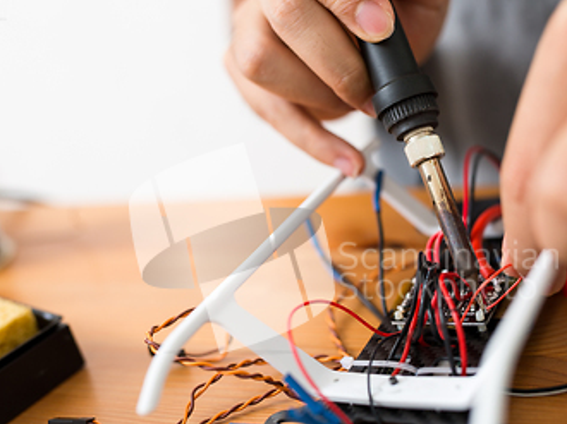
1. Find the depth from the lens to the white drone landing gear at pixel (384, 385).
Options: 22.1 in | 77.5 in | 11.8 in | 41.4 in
11.8 in
